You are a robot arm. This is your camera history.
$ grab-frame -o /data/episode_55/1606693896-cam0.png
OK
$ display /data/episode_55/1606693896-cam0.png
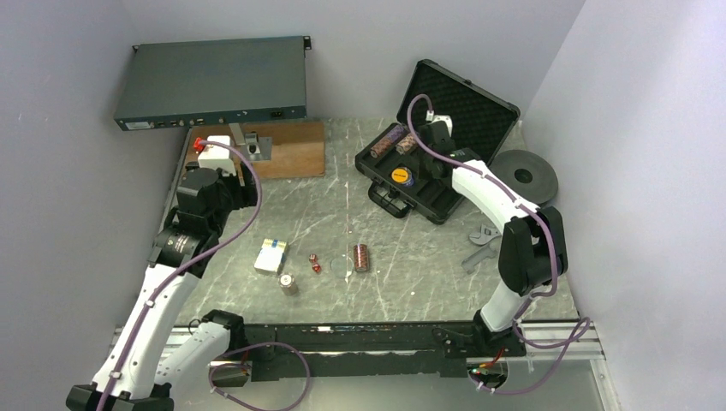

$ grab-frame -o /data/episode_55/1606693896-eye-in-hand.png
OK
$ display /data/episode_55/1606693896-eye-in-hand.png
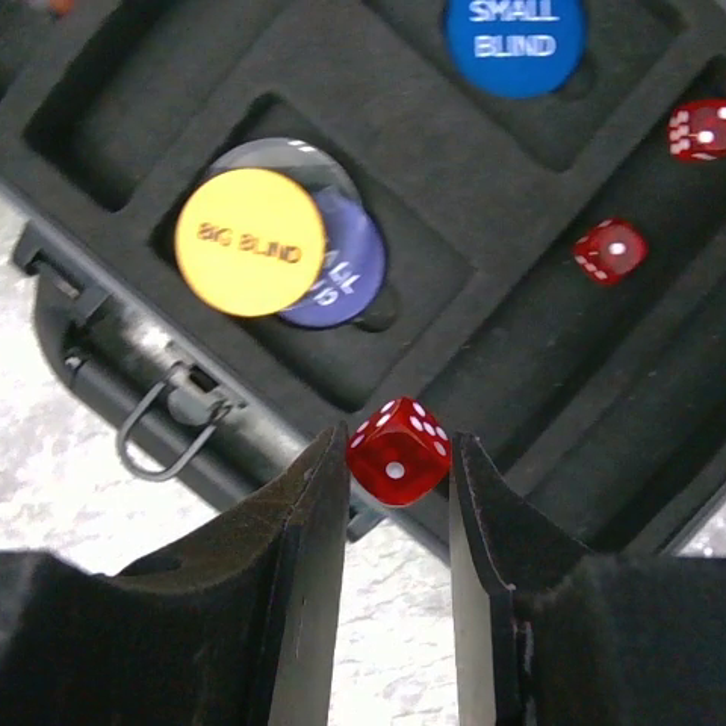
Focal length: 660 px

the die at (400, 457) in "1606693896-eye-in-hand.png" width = 0.022m
